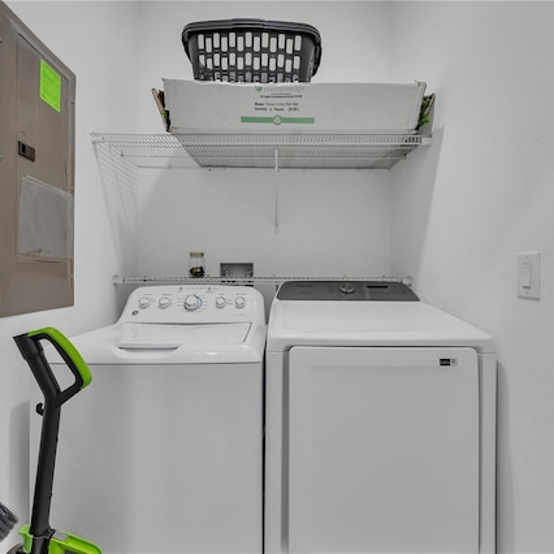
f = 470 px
Operator: From end to end, how long is the wire shelf located at [258, 151]?
a: 1.59m
b: 5.43m
c: 3.61m
d: 2.40m
Robot: a
Operator: Please tell me how long the cardboard box is.
a: 0.23m
b: 1.06m
c: 0.49m
Robot: b
Operator: How long would the black mesh basket be if I held it up to a ruler?
a: 0.56m
b: 0.34m
Robot: a
Operator: What's the length of the vector from the wire shelf located at [258, 151] to the black mesh basket located at [252, 51]?
a: 0.27m
b: 0.46m
c: 0.78m
d: 0.16m
Robot: b
